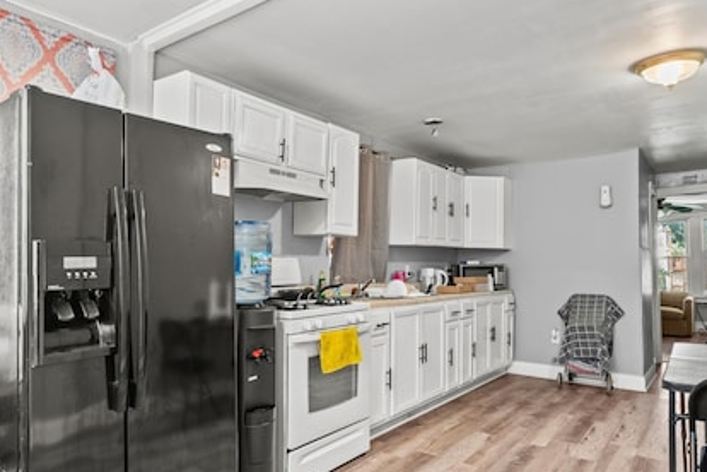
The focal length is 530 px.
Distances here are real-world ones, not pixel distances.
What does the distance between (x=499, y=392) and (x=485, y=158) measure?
8.24 feet

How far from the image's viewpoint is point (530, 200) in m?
6.27

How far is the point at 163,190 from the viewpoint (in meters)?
2.01

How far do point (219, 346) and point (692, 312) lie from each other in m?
9.33

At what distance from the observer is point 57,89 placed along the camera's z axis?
2.67m

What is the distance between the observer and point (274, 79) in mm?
3571

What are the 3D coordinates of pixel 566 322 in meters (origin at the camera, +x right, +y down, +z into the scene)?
(2.21, 0.93, 5.81)

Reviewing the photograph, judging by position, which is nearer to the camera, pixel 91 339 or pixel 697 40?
pixel 91 339

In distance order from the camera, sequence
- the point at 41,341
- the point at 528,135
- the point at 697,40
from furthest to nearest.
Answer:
the point at 528,135 → the point at 697,40 → the point at 41,341

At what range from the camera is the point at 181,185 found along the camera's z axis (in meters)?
2.09

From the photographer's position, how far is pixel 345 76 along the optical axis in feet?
11.6

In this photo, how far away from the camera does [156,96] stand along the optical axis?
2.99 m

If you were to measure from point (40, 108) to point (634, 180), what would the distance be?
5.48 meters

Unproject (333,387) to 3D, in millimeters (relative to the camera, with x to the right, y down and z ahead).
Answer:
(-123, 893, 3052)

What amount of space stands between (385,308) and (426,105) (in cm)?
159

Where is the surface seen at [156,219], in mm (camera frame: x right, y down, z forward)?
(-764, -61, 1980)

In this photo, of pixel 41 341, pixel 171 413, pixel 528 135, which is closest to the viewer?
pixel 41 341

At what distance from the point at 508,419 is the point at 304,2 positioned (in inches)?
134

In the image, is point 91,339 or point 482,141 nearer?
point 91,339

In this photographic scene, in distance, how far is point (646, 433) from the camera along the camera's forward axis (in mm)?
4050

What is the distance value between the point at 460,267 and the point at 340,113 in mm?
2510

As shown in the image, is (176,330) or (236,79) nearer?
(176,330)

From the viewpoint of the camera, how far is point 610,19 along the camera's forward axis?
9.58 feet
